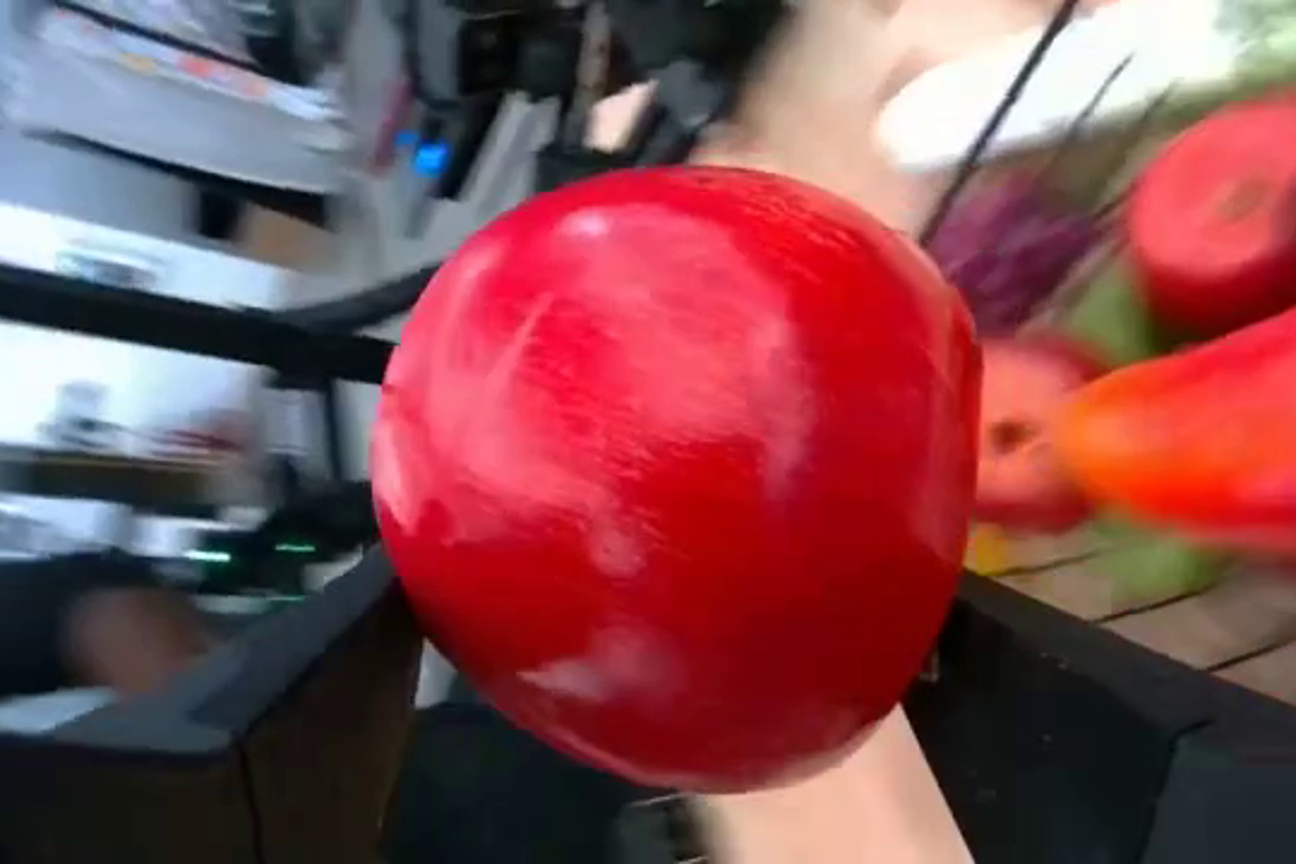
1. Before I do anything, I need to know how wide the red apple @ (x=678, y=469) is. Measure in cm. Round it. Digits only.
7
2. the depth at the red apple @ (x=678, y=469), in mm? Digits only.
75
